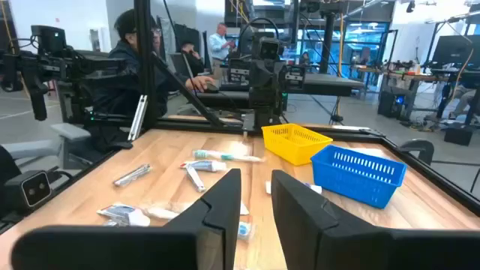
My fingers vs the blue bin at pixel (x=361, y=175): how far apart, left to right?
7.8 in right
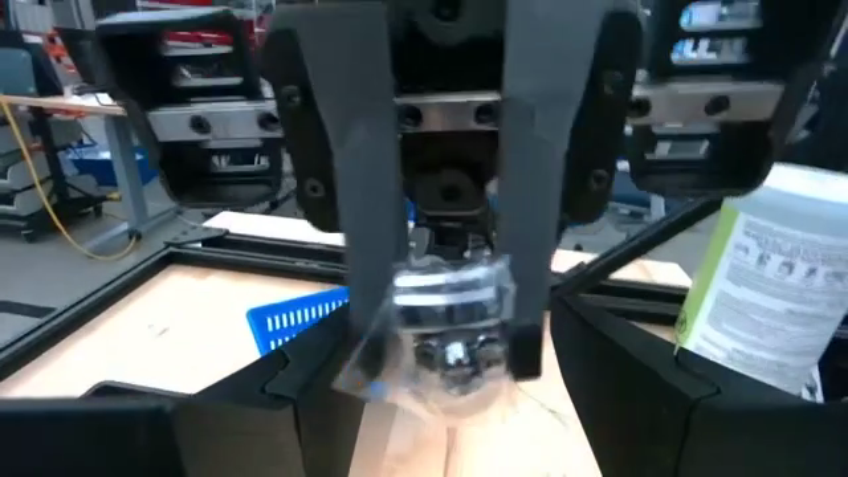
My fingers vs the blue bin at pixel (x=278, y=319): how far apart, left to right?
6.0 in left
